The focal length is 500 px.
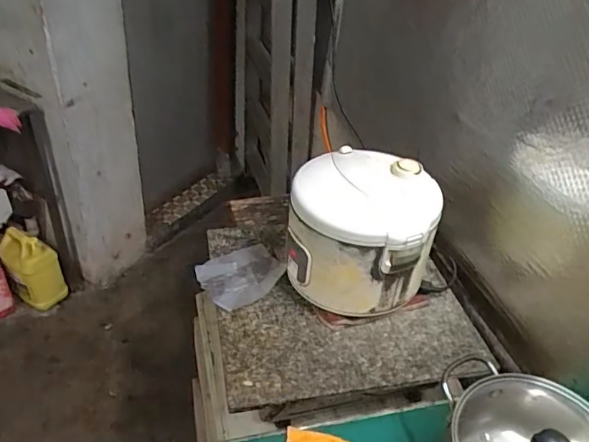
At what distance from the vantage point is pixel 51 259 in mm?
1866

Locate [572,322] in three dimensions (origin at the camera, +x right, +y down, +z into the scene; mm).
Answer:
(444, 162, 801)

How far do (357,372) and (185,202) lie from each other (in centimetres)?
162.2

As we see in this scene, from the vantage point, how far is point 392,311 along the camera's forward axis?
919mm

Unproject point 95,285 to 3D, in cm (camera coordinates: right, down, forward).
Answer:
(-80.0, 26.1, 202.3)

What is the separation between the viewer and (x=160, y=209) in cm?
227.6

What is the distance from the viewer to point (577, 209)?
744 millimetres

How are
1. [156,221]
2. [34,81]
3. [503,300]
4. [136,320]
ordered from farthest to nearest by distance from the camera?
[156,221] > [136,320] > [34,81] > [503,300]

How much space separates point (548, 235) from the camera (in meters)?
0.825

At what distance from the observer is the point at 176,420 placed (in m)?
1.563

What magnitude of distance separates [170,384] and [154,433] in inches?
6.28

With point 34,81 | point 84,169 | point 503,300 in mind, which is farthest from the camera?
point 84,169

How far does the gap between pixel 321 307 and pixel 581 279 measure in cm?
42.2

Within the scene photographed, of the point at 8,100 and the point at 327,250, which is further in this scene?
the point at 8,100

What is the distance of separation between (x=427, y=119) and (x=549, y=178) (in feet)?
2.554

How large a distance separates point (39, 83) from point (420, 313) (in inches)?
51.49

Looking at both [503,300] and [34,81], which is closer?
[503,300]

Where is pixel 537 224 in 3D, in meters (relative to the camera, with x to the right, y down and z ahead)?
(0.409, 0.007, 0.845)

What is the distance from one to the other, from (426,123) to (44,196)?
1.341m

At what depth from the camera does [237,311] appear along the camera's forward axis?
3.051 feet

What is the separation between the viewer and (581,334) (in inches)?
30.88

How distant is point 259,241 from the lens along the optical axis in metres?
1.095

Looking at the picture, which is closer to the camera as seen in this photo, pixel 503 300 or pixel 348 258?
pixel 348 258
